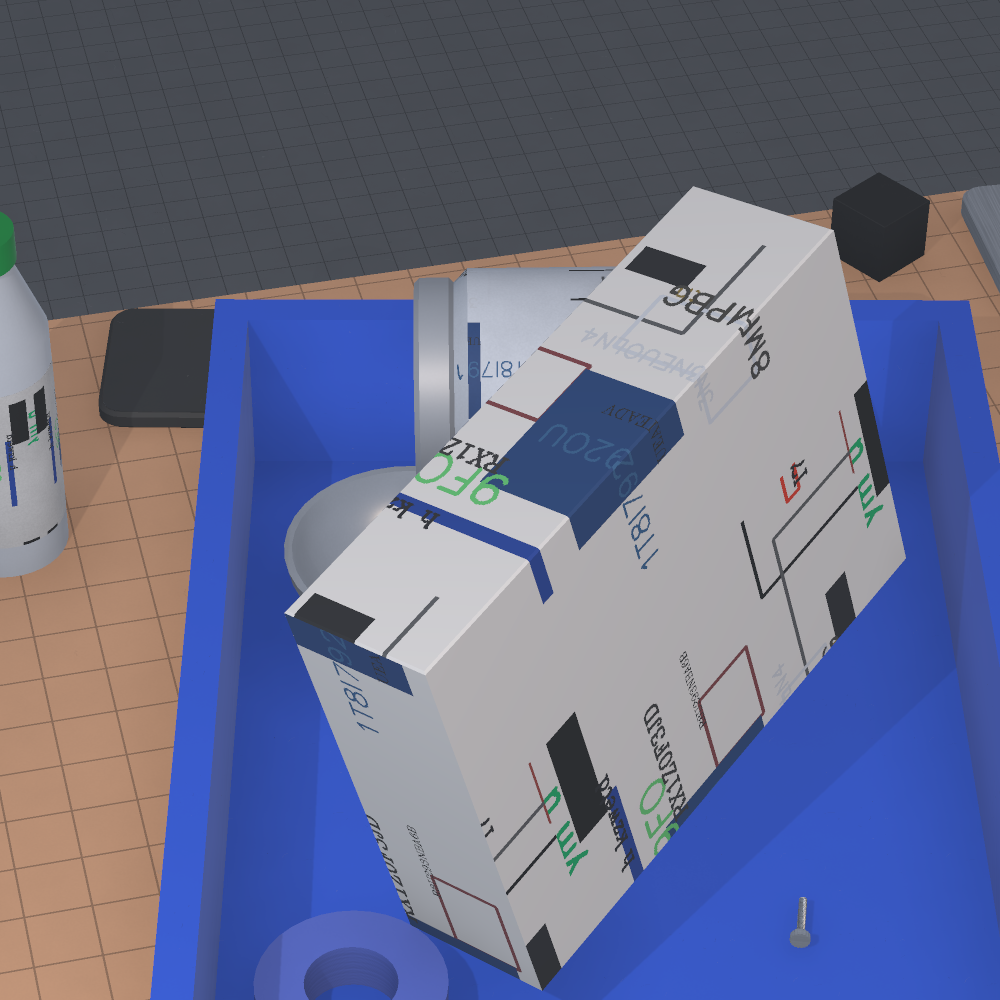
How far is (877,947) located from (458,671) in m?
0.230

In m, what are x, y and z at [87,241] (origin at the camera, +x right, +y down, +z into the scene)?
(-0.348, -0.218, 2.880)

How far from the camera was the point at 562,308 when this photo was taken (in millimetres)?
1256

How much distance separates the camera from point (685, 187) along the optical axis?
294.8cm

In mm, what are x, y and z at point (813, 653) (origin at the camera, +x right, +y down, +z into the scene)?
(111, 54, 1209)

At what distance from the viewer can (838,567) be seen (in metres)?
1.204

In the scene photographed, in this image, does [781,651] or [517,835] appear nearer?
[517,835]

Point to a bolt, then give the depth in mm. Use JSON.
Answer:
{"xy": [800, 933], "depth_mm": 1186}

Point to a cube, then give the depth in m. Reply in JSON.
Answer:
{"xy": [880, 226], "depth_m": 1.477}

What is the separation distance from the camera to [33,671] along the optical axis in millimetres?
1300

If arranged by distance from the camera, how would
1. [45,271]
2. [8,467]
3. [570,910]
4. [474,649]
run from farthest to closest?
1. [45,271]
2. [8,467]
3. [570,910]
4. [474,649]

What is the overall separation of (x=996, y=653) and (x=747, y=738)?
0.094m

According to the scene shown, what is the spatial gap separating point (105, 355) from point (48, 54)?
1714 mm

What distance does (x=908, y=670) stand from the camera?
1300 mm

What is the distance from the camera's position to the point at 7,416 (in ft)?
4.236

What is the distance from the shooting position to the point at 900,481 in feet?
4.546

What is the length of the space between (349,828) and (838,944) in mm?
181

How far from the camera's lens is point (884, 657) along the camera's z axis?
1305 millimetres

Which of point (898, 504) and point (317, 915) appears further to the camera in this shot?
point (898, 504)
